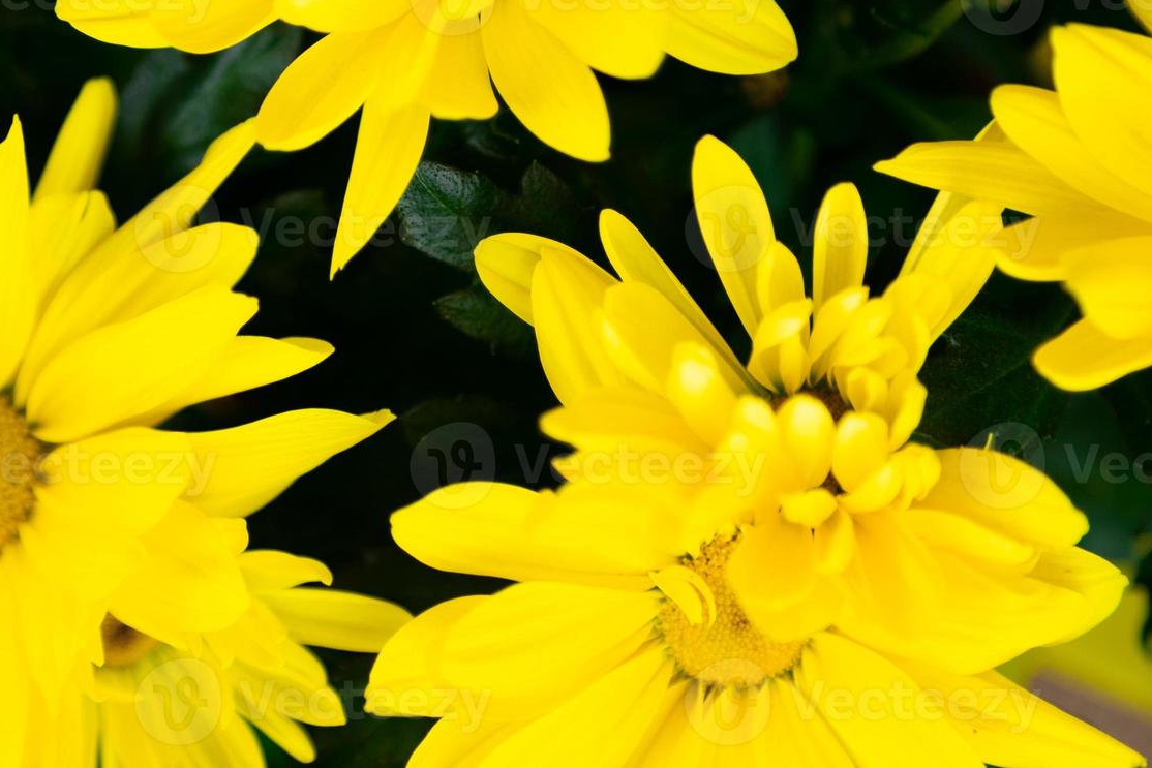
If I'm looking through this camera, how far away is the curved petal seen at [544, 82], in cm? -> 16.5 centimetres
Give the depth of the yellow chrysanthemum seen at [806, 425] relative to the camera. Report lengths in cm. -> 15.2 centimetres
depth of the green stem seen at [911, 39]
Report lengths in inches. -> 7.7 inches
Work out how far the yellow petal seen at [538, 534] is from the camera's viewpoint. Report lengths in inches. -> 6.0 inches
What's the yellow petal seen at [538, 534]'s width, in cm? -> 0.8 centimetres
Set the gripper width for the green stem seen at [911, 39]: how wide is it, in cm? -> 0.3 centimetres
